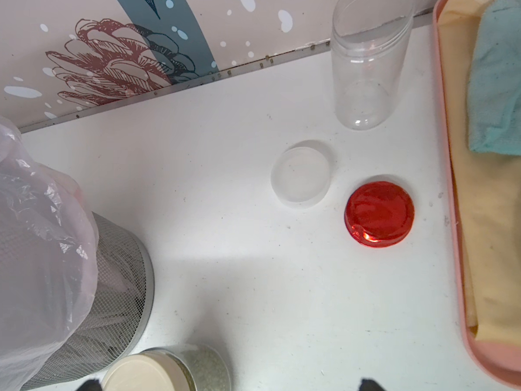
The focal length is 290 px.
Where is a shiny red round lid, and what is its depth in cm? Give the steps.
Location: (380, 207)
Endpoints: (379, 181), (379, 247)
Apparent size = 247 − 181 = 66 px
True size ≈ 6.4 cm
Distance from the camera = focal length × true size ÷ apparent size = 290 × 6.4 ÷ 66 = 28.1 cm
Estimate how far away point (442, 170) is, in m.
0.298
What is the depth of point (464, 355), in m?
0.254
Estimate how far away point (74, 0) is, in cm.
38.5
